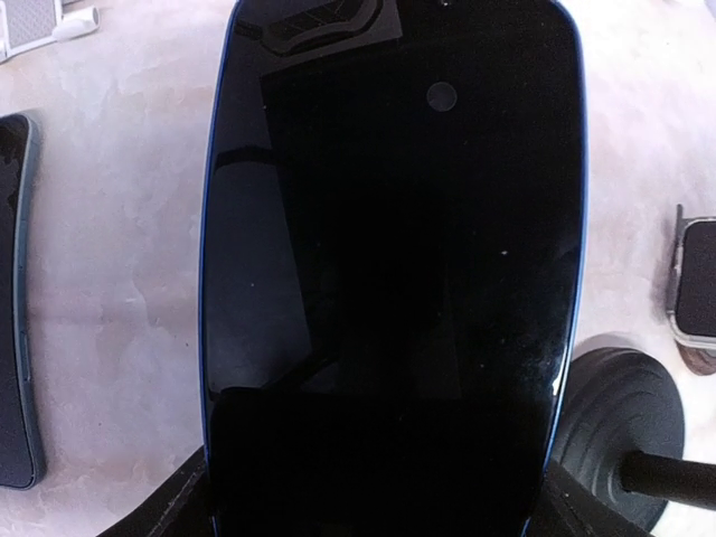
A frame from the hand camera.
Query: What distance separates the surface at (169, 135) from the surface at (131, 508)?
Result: My estimate is 14.0 cm.
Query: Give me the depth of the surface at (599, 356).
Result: 14.8 cm.
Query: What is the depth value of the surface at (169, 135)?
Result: About 13.3 cm.
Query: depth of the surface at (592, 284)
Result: The camera is 16.3 cm from the surface at (592, 284).
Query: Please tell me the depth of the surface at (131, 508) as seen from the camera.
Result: About 10.8 cm.
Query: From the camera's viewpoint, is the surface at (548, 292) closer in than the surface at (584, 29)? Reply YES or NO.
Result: YES
